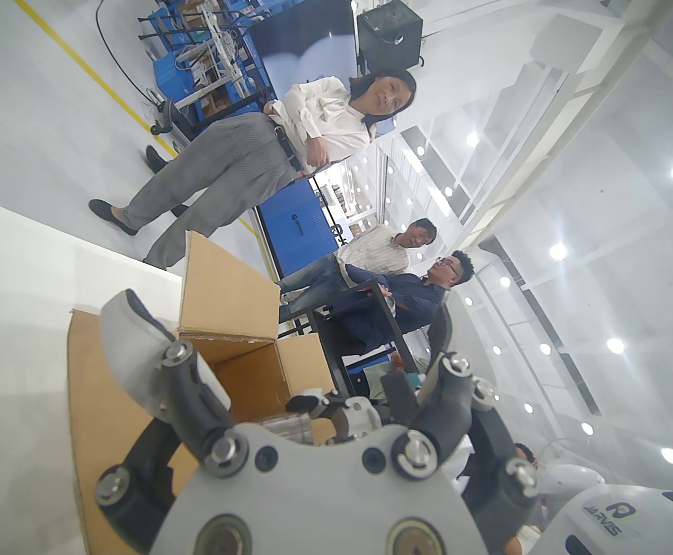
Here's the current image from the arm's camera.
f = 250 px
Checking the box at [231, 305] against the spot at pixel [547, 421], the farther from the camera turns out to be the spot at pixel [547, 421].
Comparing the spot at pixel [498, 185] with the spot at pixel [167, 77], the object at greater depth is the spot at pixel [498, 185].
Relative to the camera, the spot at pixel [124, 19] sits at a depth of 207 cm.
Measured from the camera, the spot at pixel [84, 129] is 123 cm away.
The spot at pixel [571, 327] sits 444 cm from the camera.
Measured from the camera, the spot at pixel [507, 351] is 552 cm away.
